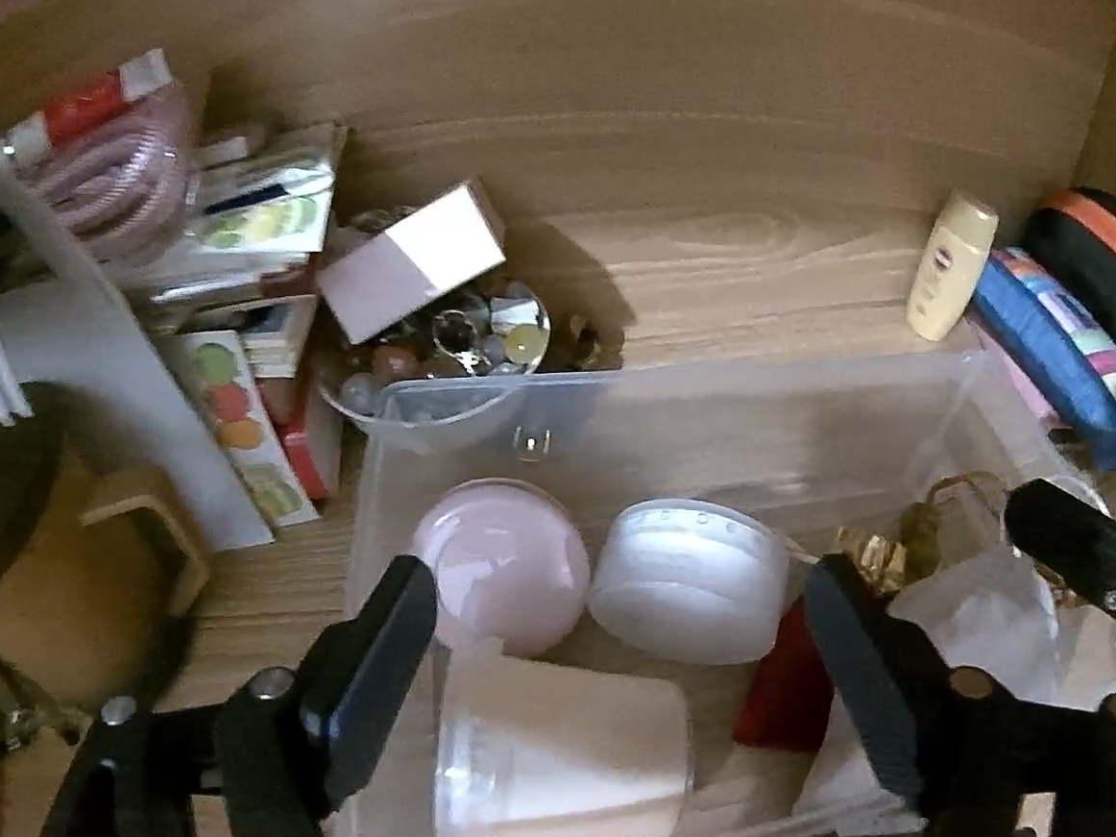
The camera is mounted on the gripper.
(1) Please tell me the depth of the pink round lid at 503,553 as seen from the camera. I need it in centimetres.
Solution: 17.8 cm
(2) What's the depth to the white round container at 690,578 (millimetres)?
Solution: 171 mm
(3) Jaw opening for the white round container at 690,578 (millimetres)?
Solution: 60 mm
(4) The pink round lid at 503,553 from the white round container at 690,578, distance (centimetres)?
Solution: 5.8 cm
